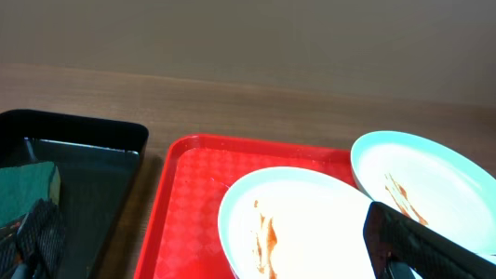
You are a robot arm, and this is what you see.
Does the end effector need a leftward or rightward shift to align with the green sponge?
left

What's the remaining forward stroke to the tray seen at (210, 159)?
25.2cm

With 40cm more along my pointing direction, would I still be short of the green sponge?
no

Robot, how far are your fingertips from the plate seen at (411, 172)?
39.5cm

